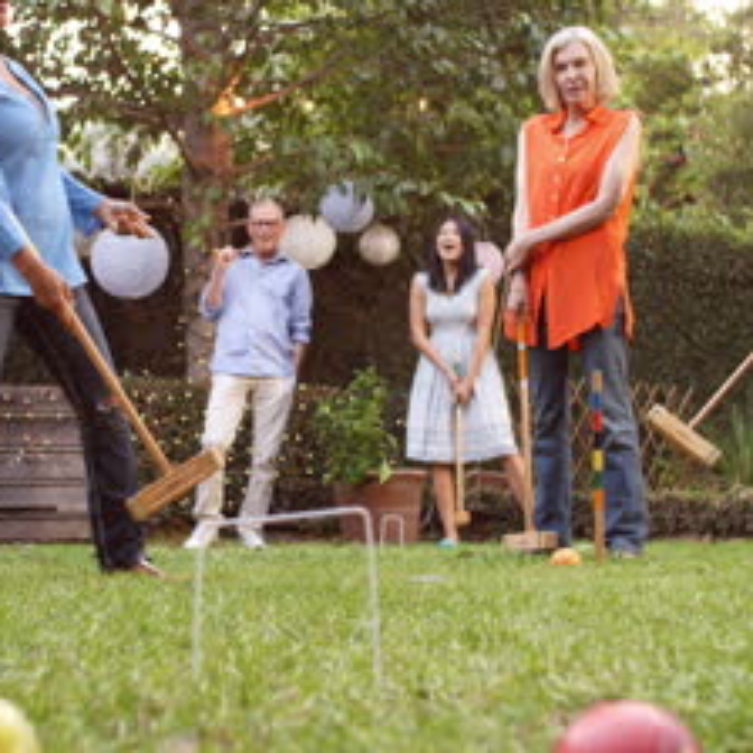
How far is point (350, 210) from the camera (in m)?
8.500
